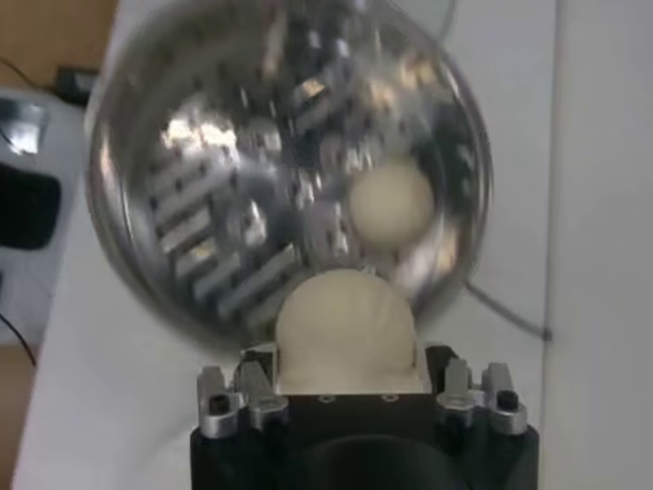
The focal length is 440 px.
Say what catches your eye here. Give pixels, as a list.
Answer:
- bun (345, 330)

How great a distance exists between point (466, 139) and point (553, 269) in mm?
307

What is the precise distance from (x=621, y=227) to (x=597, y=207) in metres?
0.039

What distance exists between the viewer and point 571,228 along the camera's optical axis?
0.566 metres

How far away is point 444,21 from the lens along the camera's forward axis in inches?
23.75

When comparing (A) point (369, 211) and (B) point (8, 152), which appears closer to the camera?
(A) point (369, 211)

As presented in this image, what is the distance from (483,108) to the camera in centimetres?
59.5

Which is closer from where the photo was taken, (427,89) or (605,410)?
(427,89)

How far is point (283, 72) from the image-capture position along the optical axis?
0.392m

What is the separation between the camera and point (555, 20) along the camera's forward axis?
63.8cm

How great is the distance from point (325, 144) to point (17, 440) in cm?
119.9

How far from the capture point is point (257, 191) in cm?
38.2

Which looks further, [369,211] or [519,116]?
[519,116]

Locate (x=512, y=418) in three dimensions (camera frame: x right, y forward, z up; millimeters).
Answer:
(62, 144, -58)

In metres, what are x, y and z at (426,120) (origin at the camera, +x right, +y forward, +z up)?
(0.085, 0.375, 0.106)

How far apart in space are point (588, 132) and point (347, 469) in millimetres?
591

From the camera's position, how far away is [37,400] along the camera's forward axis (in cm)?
46.5

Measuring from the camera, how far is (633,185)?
1.673 feet
